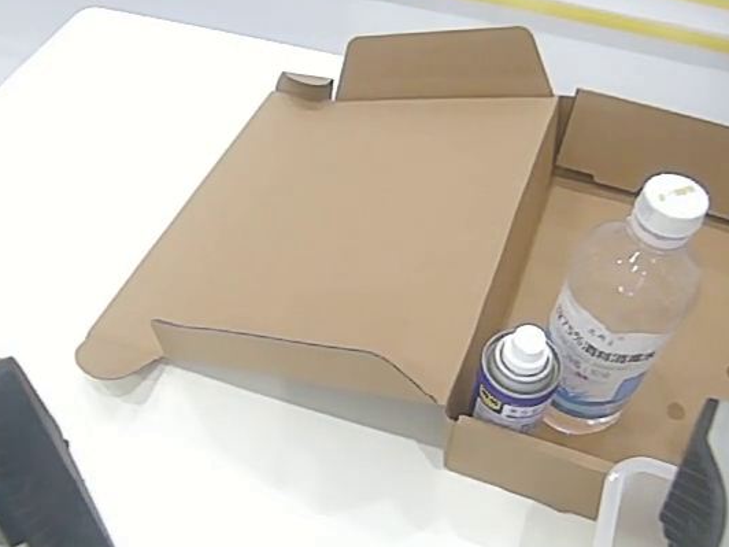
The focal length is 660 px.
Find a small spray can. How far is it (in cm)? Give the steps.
Position in the image: (518, 370)
Edge pixels: (480, 366), (555, 385)
Size in pixels = √((555 - 480)² + (385 - 366)²) = 77 px
Real size ≈ 4.0 cm
Distance from the camera = focal length × real size / size in pixels = 660 × 4.0 / 77 = 34.3 cm
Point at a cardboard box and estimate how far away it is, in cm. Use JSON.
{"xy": [359, 240], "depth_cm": 46.9}
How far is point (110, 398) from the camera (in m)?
0.45
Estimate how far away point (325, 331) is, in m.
0.42
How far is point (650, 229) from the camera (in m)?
0.30
